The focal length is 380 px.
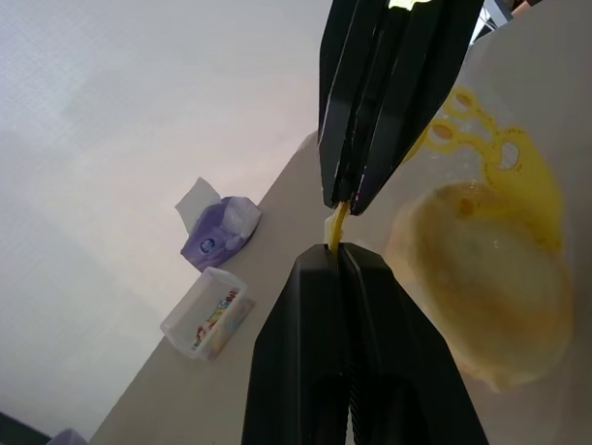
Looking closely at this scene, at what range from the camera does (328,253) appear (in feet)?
0.302

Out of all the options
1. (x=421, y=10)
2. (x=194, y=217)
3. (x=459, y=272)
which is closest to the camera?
(x=421, y=10)

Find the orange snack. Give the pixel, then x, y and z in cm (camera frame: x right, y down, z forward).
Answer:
(480, 298), at (7.2, 3.0, 14.8)

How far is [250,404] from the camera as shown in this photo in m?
0.060

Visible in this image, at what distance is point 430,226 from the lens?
0.149 m

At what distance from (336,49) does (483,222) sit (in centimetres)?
10.2

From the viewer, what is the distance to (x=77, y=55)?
0.759 m

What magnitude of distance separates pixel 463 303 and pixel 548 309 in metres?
0.044

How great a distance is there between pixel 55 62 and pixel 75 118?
0.111m

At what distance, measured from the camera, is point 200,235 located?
0.674 m

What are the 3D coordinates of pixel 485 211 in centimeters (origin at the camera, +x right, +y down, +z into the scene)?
(7.9, -0.4, 15.8)

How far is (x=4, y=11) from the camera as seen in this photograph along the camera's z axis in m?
0.696

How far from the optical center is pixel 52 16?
0.735 meters

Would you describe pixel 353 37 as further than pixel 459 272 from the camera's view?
No

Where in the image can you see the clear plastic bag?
[492,174]

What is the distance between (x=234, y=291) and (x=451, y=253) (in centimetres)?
40.1

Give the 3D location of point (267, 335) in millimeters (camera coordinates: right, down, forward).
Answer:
(-5, 20, 68)

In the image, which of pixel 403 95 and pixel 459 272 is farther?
pixel 459 272

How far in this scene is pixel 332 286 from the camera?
73mm
